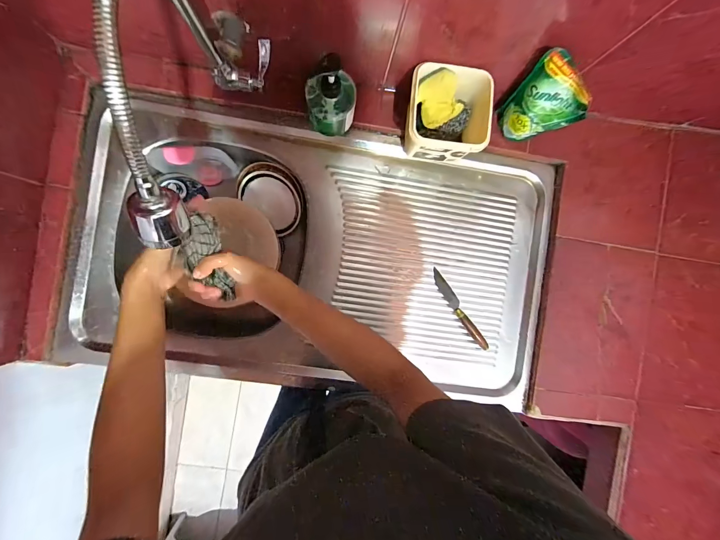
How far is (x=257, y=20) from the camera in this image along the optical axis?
0.493 m

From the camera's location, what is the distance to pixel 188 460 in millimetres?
1219

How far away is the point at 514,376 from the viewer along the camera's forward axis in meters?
0.639

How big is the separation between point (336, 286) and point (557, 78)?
1.554ft

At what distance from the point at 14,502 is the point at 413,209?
0.872 metres

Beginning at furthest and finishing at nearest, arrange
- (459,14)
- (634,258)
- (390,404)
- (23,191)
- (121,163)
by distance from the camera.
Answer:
(634,258)
(121,163)
(23,191)
(459,14)
(390,404)

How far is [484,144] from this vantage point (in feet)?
1.695

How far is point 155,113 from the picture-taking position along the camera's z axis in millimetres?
587

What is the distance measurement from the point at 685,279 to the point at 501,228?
0.506 metres

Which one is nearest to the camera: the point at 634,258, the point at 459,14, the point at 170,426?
the point at 459,14

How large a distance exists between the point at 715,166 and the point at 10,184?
1344mm

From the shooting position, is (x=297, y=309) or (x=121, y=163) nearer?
(x=297, y=309)

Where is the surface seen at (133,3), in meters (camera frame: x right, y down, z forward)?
(-0.359, -0.421, 0.510)

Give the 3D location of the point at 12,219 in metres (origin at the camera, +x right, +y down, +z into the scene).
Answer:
(-0.554, -0.080, 0.513)

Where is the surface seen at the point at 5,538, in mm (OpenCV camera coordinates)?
(-584, 443, 531)

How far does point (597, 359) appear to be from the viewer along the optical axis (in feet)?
2.153

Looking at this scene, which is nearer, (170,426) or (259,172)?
(259,172)

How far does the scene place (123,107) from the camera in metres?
0.255

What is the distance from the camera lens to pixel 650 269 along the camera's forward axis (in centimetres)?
65.0

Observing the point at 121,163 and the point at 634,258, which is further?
the point at 634,258

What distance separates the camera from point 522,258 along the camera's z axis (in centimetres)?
64.3

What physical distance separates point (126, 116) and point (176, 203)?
8.7cm

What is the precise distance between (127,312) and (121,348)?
41 mm
